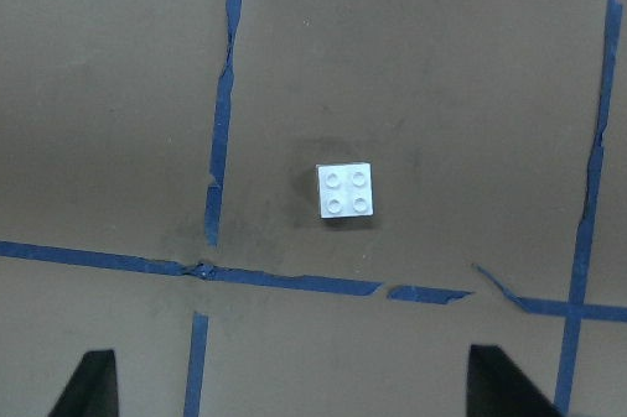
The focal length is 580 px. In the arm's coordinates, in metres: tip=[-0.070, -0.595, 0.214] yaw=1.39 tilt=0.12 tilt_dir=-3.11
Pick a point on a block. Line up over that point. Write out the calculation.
Block: pixel (345, 184)
Where the gripper would land: (274, 244)
Error right in the image ≈ 0.043 m
Error up in the image ≈ 0.039 m
Image right, in the arm's axes = (cos(yaw), sin(yaw)) = (cos(1.39), sin(1.39)) = (0.180, 0.984)
Image up, in the arm's axes = (-sin(yaw), cos(yaw)) = (-0.984, 0.180)
Move = error right × image right + error up × image up = 0.043 × (0.180, 0.984) + 0.039 × (-0.984, 0.180) = (-0.031, 0.049) m
Target = tip + move = (-0.070, -0.595) + (-0.031, 0.049) = (-0.101, -0.546) m
Distance to move = √((-0.031)² + 0.049²) = 0.058 m
Lined up to begin with (within 0.02 m)? 0.058 ≥ 0.02, so no
